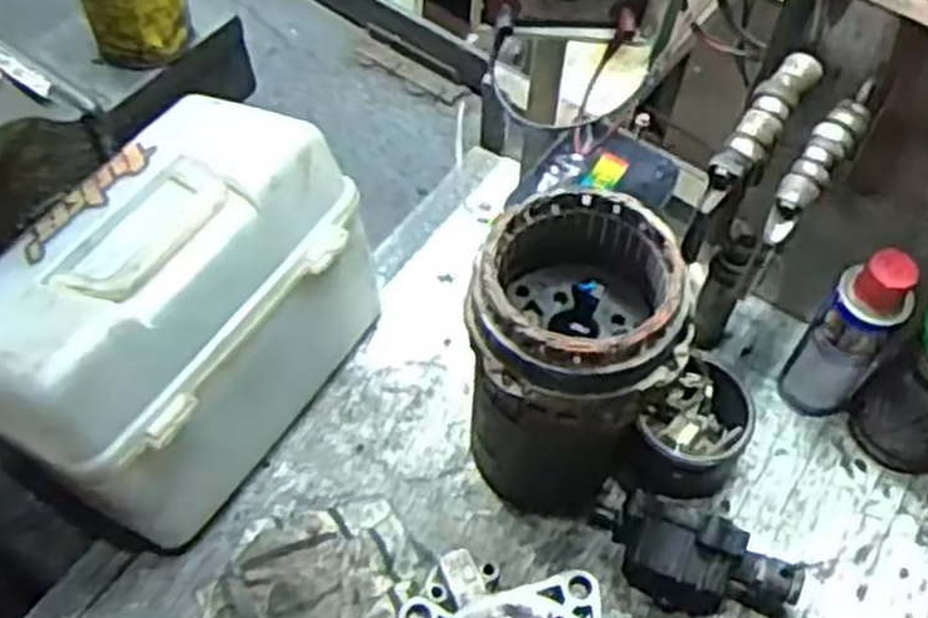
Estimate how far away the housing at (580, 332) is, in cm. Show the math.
Edges: (574, 187), (574, 516)
Physical size: about 21.9 cm
Size in the image = 516 - 187 = 329 px
Focal length: about 980 px
Depth = focal length * physical size / size in the image = 980 * 21.9 / 329 = 65.2 cm
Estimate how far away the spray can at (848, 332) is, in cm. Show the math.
Edges: (904, 251), (802, 414)
Physical size: about 14.0 cm
Size in the image = sqrt((904 - 802)^2 + (414 - 251)^2) = 192 px
Depth = focal length * physical size / size in the image = 980 * 14.0 / 192 = 71.5 cm
